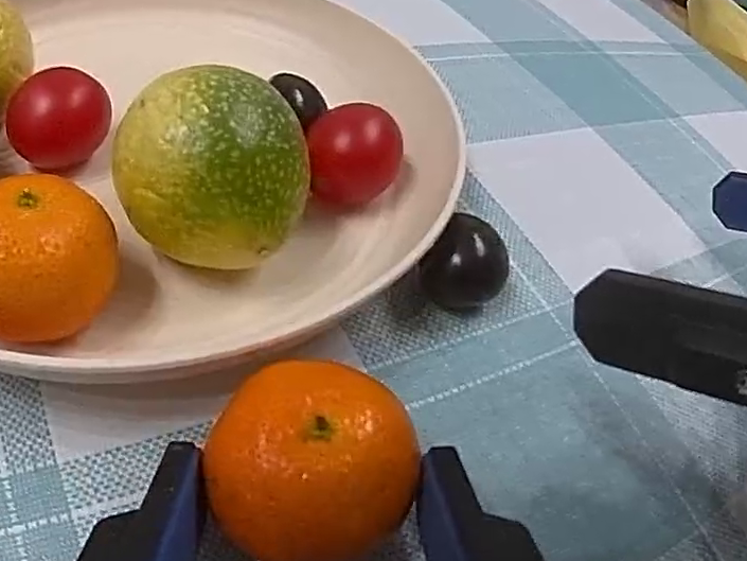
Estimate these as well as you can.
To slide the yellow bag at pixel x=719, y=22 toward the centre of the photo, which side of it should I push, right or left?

right

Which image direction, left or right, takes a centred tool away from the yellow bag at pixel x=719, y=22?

left

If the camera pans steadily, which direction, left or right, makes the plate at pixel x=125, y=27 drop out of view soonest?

right

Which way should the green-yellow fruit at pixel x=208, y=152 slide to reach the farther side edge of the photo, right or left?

right

